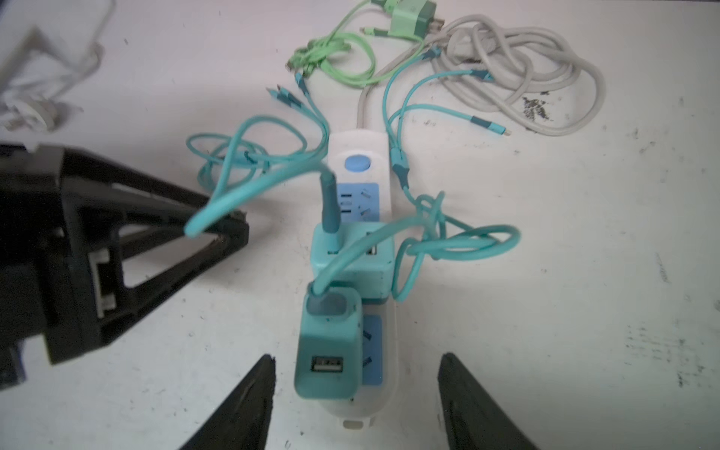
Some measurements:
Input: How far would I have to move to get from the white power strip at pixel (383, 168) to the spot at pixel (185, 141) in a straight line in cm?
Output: 21.2
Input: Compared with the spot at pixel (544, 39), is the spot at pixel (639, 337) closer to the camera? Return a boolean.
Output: True
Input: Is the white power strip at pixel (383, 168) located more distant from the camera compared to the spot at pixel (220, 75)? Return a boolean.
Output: False
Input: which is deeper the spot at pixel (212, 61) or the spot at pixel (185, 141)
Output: spot at pixel (212, 61)
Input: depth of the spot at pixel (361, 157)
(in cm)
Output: 20.0
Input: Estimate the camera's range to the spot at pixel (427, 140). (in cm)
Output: 24.7
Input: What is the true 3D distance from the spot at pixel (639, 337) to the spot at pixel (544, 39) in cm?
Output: 30.3
